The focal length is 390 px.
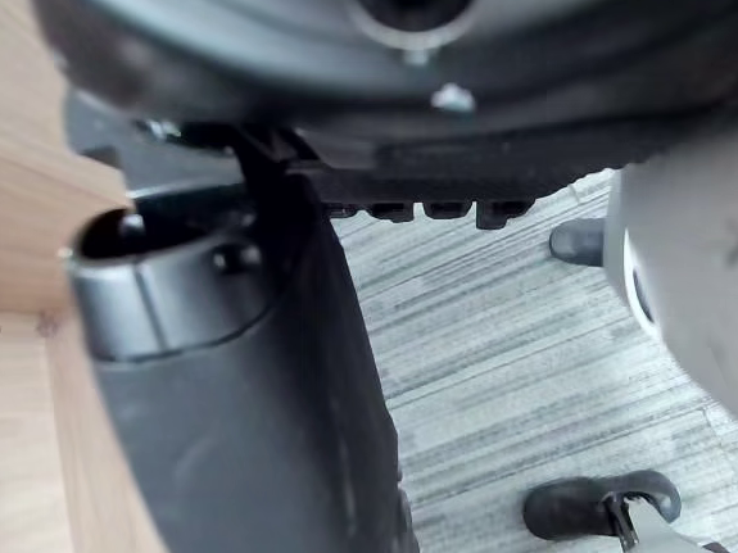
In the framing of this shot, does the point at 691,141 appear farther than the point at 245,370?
Yes

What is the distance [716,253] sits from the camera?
0.289 ft

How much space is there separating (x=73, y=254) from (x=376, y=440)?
2.02 inches

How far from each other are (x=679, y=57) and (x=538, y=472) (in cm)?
58.7

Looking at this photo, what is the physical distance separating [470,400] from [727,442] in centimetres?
32.0

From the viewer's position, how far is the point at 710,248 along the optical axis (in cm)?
8.7

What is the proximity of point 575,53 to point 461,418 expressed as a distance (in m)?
0.573

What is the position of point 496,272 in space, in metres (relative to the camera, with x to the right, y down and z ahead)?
(0.192, -0.005, 0.578)

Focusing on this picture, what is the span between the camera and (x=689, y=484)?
1.511 ft

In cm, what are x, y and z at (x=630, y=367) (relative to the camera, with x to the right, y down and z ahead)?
(35.2, 12.3, 50.2)

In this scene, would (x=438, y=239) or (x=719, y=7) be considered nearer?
(x=719, y=7)

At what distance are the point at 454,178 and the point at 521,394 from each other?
545 millimetres

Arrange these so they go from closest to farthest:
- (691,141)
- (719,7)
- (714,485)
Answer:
(719,7)
(691,141)
(714,485)

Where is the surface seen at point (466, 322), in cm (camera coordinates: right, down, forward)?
(14.8, 7.0, 57.8)

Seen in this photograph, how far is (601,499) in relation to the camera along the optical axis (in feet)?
1.469

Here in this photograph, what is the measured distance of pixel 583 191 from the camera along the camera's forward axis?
0.560m

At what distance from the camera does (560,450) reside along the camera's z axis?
0.510 meters

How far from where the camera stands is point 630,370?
50.1 cm

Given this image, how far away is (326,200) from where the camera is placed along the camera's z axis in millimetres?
71

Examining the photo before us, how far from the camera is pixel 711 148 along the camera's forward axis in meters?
0.077

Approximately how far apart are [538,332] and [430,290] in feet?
0.554

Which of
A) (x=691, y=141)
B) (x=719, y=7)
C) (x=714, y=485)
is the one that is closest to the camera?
(x=719, y=7)

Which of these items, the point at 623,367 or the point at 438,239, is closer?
the point at 623,367
